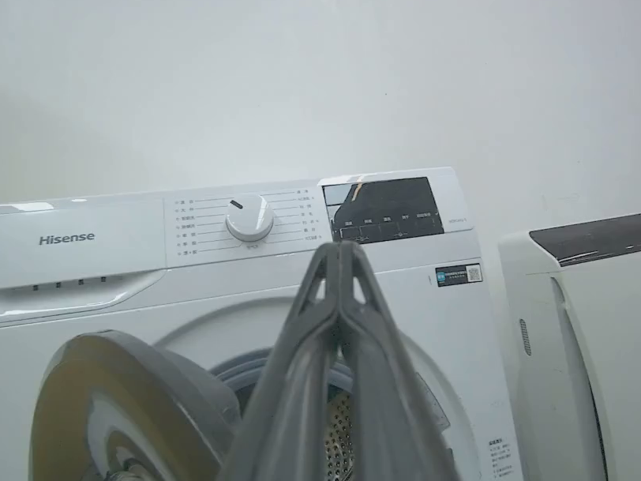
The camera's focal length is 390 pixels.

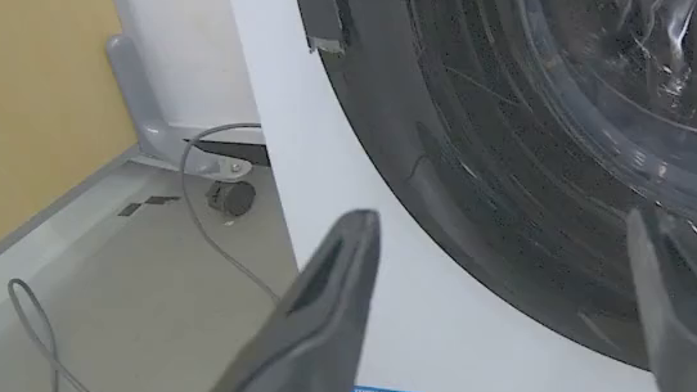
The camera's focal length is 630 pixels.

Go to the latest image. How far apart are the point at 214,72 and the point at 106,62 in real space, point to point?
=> Approx. 14.5 cm.
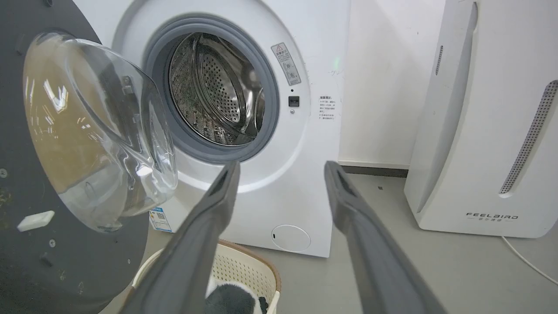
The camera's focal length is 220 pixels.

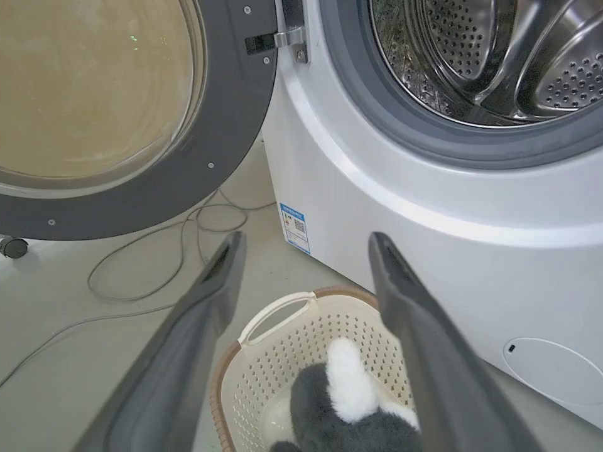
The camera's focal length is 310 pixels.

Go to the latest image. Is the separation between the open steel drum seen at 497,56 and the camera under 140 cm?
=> Yep.
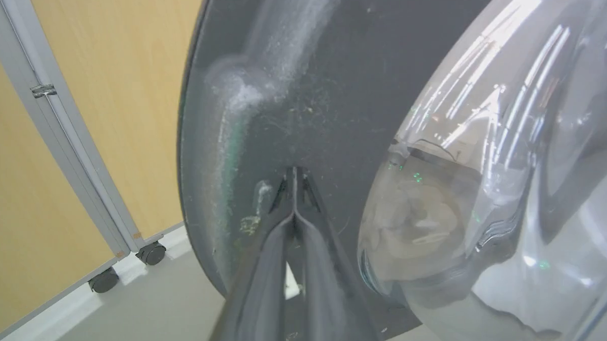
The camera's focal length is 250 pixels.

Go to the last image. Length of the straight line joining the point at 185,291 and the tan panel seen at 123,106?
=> Approx. 48.7 cm.
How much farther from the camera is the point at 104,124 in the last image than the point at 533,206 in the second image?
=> 19.8 cm.
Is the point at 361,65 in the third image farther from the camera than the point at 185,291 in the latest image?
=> Yep.
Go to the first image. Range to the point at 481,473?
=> Approx. 46.7 cm.
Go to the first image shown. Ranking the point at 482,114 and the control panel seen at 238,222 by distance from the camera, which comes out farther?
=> The point at 482,114.
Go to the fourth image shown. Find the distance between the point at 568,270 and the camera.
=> Approx. 28.9 cm.
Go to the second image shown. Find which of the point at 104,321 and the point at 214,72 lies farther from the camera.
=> The point at 214,72.
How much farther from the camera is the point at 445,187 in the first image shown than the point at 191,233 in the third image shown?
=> 44.2 cm.
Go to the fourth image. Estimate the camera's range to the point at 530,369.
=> Approx. 38.9 cm.
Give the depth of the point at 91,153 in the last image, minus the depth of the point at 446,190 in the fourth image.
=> 17.3 cm.
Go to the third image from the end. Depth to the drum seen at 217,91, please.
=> Approx. 86.9 cm.
